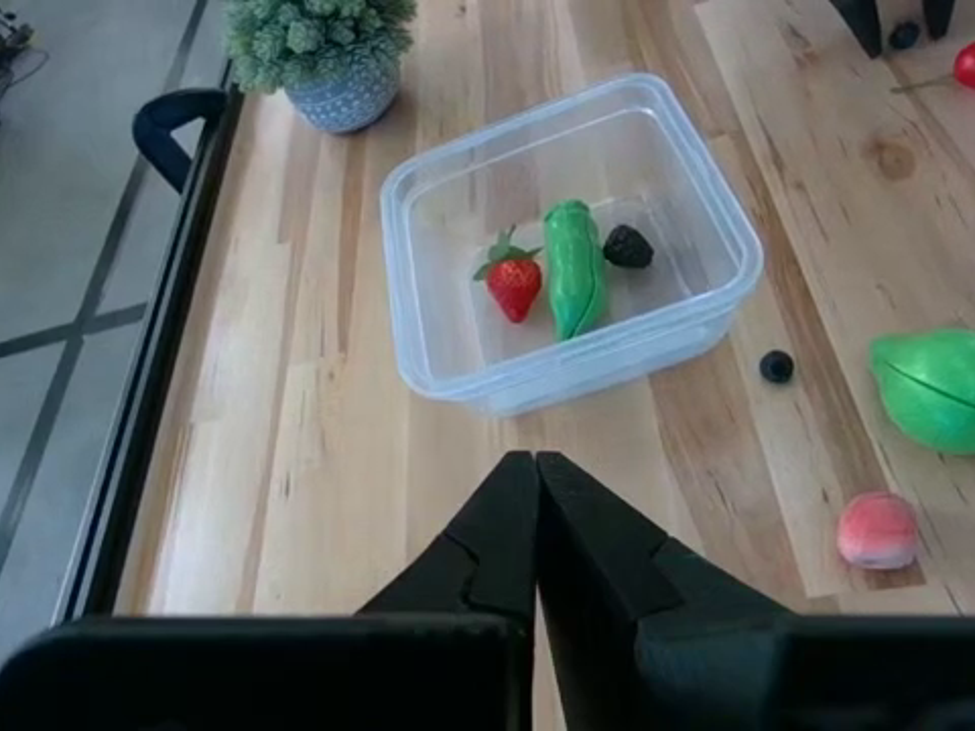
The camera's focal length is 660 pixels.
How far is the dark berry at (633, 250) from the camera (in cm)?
36.4
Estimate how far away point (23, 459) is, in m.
1.918
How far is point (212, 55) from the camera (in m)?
2.945
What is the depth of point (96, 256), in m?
2.364
